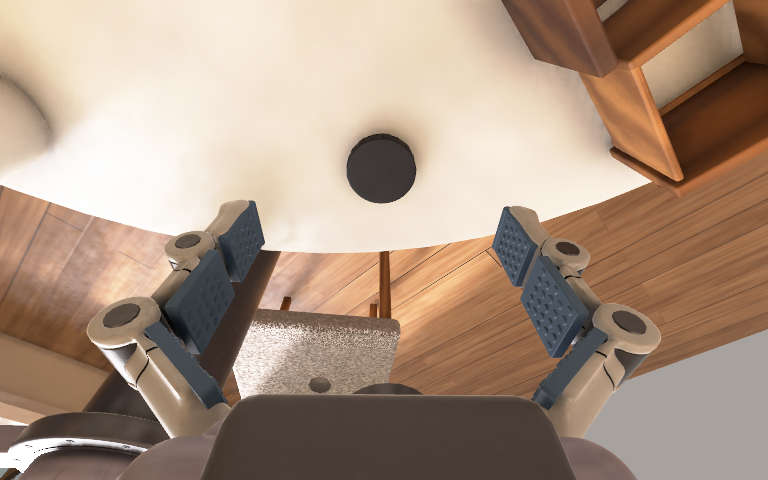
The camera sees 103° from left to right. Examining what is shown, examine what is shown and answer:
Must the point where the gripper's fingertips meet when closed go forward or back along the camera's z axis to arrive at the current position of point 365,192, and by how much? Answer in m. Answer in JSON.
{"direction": "forward", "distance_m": 0.136}

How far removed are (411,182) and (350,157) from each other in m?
0.06

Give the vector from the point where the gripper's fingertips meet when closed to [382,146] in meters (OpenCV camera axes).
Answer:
(0.001, -0.069, 0.112)

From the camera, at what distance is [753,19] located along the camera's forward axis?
0.649ft

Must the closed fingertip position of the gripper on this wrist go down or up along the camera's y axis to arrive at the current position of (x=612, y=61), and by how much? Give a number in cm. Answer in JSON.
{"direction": "up", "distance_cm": 8.2}

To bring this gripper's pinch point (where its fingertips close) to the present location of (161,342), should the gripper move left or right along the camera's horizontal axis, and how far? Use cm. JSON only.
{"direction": "left", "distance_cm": 5.2}

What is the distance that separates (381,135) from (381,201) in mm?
58

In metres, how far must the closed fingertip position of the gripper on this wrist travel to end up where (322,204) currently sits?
0.17

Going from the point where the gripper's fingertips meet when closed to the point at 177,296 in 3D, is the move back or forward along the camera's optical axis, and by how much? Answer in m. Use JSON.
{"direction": "back", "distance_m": 0.054}

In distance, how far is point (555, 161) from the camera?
0.27m

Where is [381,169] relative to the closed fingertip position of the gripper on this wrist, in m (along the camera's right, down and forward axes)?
(0.000, -0.053, 0.124)

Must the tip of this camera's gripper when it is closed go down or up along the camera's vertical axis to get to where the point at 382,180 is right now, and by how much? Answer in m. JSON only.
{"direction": "up", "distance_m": 0.045}

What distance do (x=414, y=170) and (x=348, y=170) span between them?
5.6 cm

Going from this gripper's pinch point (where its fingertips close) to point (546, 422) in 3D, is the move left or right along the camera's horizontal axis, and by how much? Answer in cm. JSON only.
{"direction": "right", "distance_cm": 1.7}

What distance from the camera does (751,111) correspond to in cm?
20.0

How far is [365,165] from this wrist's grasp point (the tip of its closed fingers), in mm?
134

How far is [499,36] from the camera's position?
0.719ft

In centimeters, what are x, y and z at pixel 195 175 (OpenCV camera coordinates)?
(-17.1, -5.8, 27.9)

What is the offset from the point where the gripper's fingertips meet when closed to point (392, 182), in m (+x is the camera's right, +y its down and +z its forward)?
(0.009, -0.043, 0.131)

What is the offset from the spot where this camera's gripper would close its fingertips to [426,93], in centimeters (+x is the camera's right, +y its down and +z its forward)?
(3.5, -10.7, 10.1)
